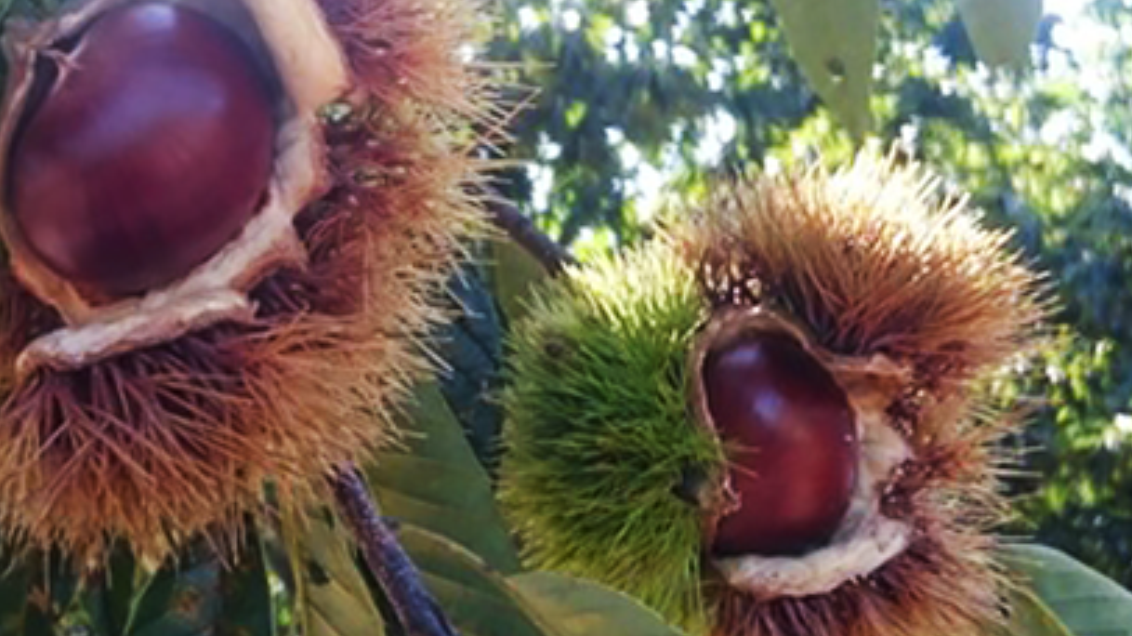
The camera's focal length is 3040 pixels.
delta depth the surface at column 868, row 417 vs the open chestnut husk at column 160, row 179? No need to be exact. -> by 9 centimeters
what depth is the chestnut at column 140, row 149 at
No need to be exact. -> Its depth is about 35 centimeters.
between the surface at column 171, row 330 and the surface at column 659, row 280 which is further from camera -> The surface at column 659, row 280 is further away.
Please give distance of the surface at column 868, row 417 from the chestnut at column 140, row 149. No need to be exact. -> Estimated: 13 centimeters.
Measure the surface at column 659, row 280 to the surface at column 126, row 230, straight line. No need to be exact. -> About 10 centimeters apart.
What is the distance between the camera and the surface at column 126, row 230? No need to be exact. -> About 35 centimeters.
